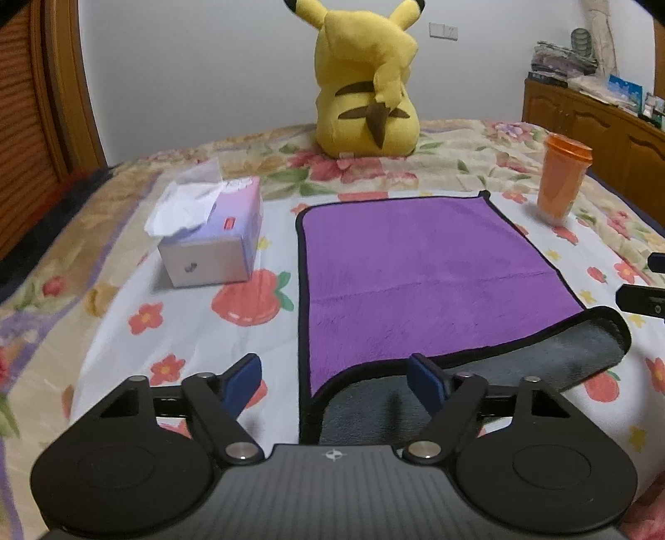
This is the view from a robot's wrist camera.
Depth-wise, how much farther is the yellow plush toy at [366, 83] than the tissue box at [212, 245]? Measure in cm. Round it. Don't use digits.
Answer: Twenty-six centimetres
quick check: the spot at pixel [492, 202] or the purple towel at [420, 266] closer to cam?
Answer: The purple towel at [420, 266]
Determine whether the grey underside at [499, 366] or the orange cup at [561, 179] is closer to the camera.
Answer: The grey underside
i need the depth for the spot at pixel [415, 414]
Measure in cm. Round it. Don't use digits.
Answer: Seventeen centimetres
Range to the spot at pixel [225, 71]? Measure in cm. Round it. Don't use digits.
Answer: One hundred twenty-one centimetres
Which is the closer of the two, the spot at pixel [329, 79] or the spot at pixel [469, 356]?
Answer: The spot at pixel [469, 356]
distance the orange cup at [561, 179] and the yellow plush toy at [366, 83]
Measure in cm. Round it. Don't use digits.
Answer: Forty-three centimetres
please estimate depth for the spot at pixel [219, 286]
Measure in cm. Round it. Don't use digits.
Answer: Thirty centimetres
